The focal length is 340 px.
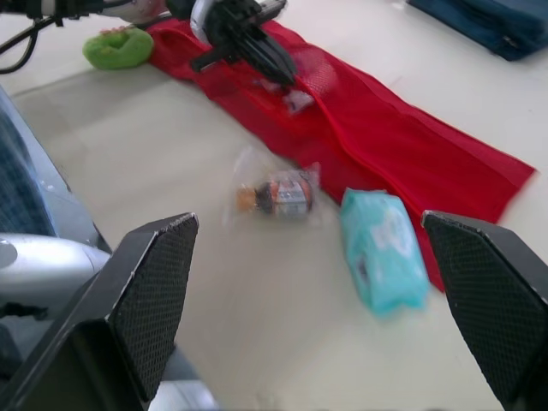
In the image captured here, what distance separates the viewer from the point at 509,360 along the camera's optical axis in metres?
0.066

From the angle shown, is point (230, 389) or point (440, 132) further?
point (440, 132)

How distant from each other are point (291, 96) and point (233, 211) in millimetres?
149

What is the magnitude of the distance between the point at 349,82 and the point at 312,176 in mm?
152

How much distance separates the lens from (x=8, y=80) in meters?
0.365

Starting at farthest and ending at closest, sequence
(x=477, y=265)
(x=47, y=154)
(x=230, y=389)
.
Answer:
(x=47, y=154), (x=230, y=389), (x=477, y=265)

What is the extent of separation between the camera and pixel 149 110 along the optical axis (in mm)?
345

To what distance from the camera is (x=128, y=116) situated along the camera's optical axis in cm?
33.7

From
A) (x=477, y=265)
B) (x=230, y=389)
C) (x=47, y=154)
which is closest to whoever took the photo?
(x=477, y=265)

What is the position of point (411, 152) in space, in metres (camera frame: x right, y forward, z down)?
(0.129, 0.318, -0.051)

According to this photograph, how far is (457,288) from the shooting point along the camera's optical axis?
84 millimetres

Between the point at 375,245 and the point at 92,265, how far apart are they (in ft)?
0.883

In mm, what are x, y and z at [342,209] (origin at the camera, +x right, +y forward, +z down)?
(53, 270, 3)

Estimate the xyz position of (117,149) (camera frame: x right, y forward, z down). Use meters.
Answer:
(-0.146, 0.307, -0.052)

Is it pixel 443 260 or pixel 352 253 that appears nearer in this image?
pixel 443 260

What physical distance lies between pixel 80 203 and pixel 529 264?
30.2 cm

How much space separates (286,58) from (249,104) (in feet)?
0.185

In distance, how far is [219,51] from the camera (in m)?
0.329

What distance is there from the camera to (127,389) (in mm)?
61

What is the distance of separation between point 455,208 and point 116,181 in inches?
11.41

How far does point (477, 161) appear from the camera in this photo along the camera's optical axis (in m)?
0.317

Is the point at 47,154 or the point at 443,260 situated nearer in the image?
the point at 443,260

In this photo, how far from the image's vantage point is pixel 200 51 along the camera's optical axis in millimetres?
368
